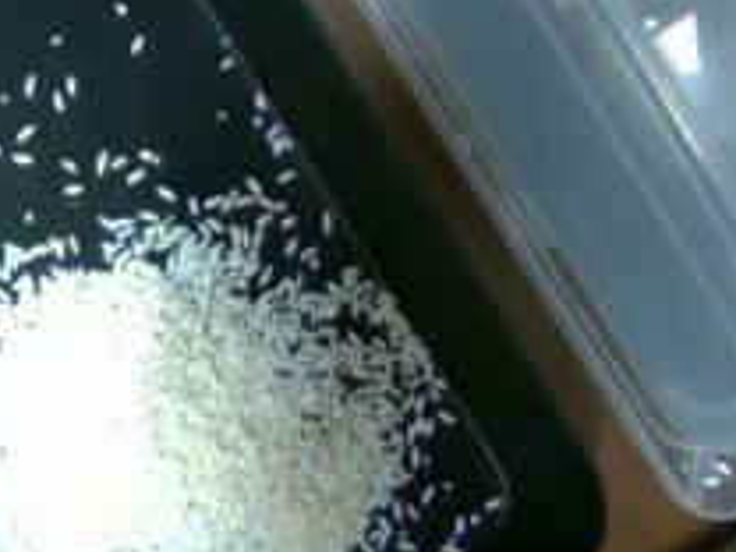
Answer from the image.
So how far away from us is the spot at x=281, y=429 in this picture?
[A] 14.4 inches [B] 24.1 inches [C] 40.2 inches
A
Compute the depth of the spot at x=472, y=334 in camera coordinates.
[A] 8.2 inches [B] 28.4 inches [C] 52.8 inches [D] 15.3 inches
D
If I drew a straight line from the spot at x=231, y=348 to the spot at x=281, y=429, how long would it be?
[A] 0.6 inches [B] 1.2 inches [C] 0.3 inches
B
From this vantage point, how far off is the spot at x=231, y=348?
[A] 4.1 inches [B] 7.6 inches [C] 14.2 inches [D] 2.2 inches
C
Say the depth of the spot at x=398, y=422.
[A] 24.0 inches [B] 38.4 inches [C] 15.0 inches [D] 9.4 inches
C
How far is it from the spot at x=472, y=334 over to the spot at x=398, y=422?
[A] 1.5 inches [B] 1.0 inches
A
